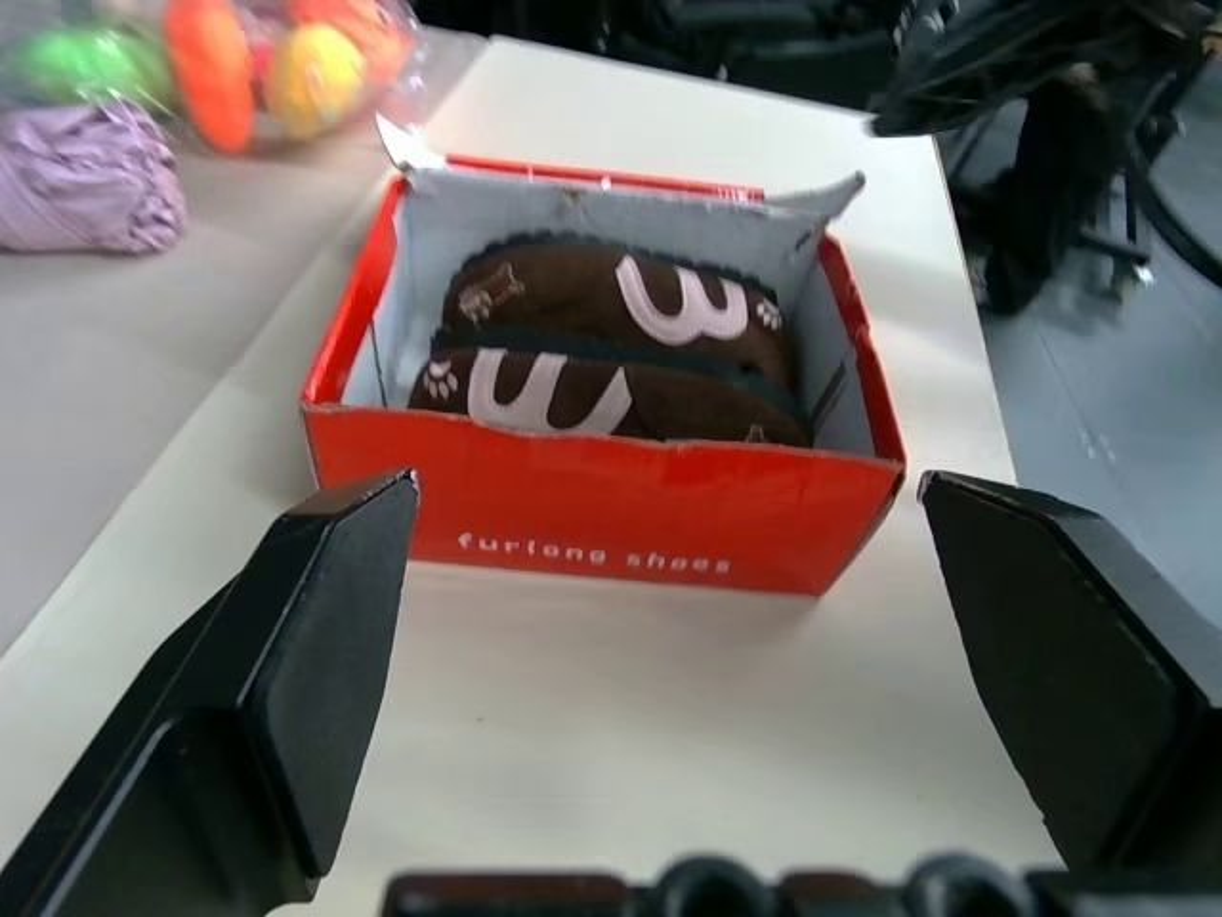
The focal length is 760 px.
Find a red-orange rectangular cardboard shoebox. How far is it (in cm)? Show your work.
Pixel: (760, 516)
Endpoints: (315, 362), (887, 388)
Apparent size = sqrt((887 - 315)**2 + (388 - 362)**2) = 573 px
Real size ~ 20.5 cm
Depth = focal length * real size / apparent size = 760 * 20.5 / 573 = 27.2 cm
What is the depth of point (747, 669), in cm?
28.0
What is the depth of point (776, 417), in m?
0.288
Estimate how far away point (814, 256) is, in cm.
35.6
